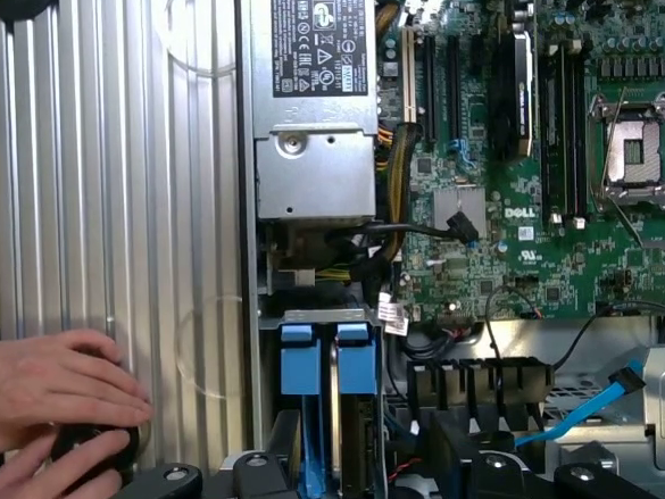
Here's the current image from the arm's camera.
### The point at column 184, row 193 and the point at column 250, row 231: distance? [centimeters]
20.2 centimeters

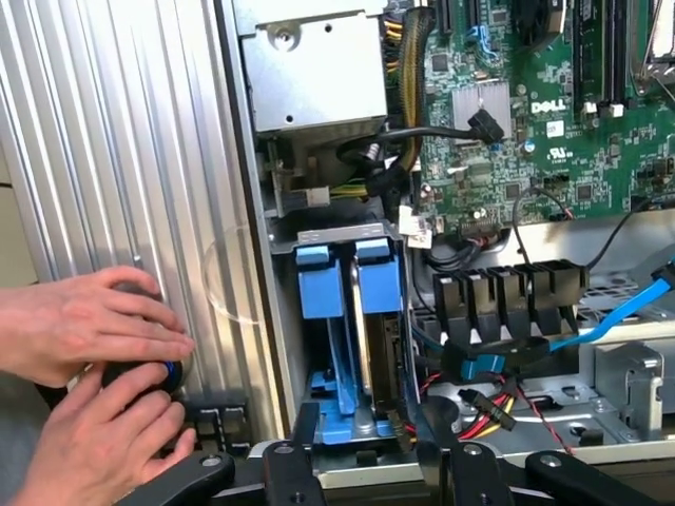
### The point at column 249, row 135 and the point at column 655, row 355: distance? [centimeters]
24.4 centimeters

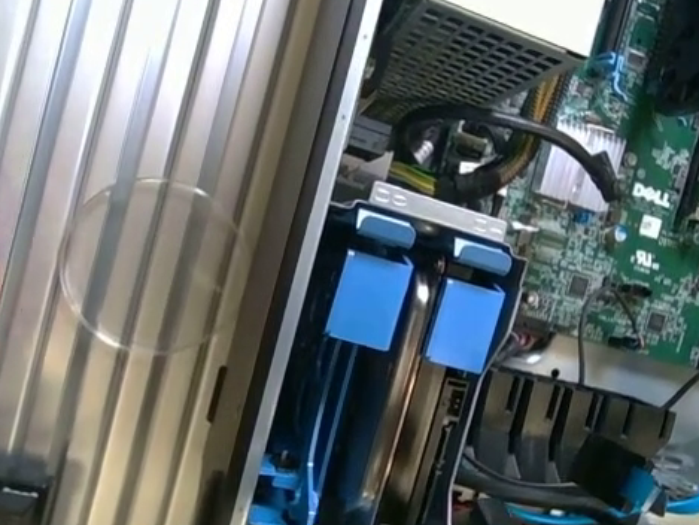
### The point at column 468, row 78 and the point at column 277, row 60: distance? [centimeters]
14.7 centimeters

